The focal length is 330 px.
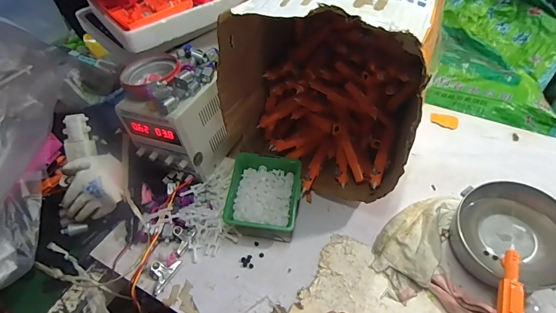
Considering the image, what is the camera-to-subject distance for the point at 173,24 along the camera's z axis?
1.994 feet

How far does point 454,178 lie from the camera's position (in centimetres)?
57.9

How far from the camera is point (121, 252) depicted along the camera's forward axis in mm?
497

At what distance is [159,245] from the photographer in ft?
1.650

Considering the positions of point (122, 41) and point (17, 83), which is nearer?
point (17, 83)

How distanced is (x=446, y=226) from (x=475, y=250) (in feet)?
0.183

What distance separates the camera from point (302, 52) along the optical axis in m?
0.609

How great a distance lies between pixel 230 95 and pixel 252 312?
316 millimetres

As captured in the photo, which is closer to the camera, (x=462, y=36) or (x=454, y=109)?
(x=454, y=109)

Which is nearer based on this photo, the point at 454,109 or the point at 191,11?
the point at 191,11

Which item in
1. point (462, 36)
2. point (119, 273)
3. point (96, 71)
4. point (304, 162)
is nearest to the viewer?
point (119, 273)

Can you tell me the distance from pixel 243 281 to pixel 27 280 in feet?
1.106

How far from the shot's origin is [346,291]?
456mm

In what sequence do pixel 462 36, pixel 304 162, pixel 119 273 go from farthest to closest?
pixel 462 36 → pixel 304 162 → pixel 119 273

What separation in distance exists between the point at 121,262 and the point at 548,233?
0.593 metres

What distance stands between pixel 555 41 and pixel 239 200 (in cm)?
94.4

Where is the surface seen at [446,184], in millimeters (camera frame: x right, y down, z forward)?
(295, 49, 571)

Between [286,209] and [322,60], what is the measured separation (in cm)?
28.5

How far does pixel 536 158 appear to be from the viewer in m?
0.598

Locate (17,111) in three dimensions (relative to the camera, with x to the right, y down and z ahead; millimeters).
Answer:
(-406, -70, 508)

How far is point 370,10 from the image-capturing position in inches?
13.39

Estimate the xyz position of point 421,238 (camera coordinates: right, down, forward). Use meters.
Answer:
(0.213, 0.121, 0.483)

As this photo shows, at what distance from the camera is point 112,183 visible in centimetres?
51.1
